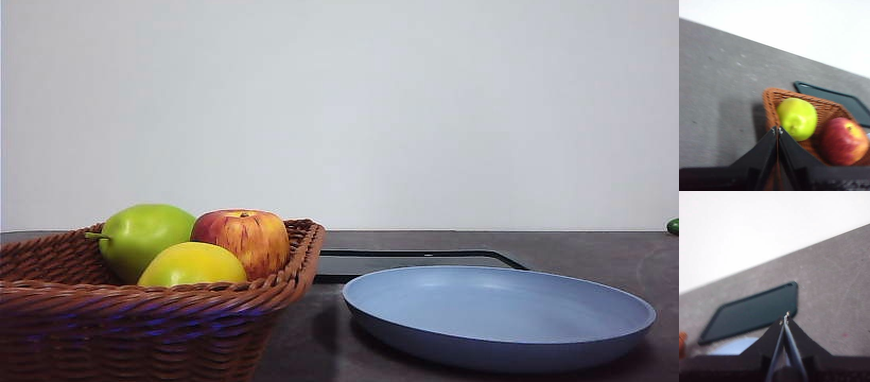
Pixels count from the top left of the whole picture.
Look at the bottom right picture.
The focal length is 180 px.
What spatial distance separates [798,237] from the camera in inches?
29.31

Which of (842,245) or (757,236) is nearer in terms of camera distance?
(842,245)

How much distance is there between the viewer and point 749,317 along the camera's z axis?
0.451 meters

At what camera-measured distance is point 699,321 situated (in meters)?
0.565

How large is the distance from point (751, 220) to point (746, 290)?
305mm

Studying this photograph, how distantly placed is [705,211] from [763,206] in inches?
9.28

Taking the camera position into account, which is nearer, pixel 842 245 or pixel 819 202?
pixel 842 245

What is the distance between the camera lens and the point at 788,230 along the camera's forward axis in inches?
28.97

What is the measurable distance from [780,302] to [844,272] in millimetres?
182

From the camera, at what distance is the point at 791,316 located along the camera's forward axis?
0.381 metres

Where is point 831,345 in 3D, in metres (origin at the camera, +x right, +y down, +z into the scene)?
(0.091, 0.094, 0.282)

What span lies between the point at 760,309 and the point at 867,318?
25.2 centimetres

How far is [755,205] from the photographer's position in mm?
707

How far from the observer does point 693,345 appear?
1.501 feet

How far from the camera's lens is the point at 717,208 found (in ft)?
2.395

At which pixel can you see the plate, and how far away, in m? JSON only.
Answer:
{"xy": [733, 347], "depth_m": 0.355}

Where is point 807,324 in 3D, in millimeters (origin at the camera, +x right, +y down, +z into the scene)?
(64, 74, 348)

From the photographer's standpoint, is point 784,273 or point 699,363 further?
point 784,273
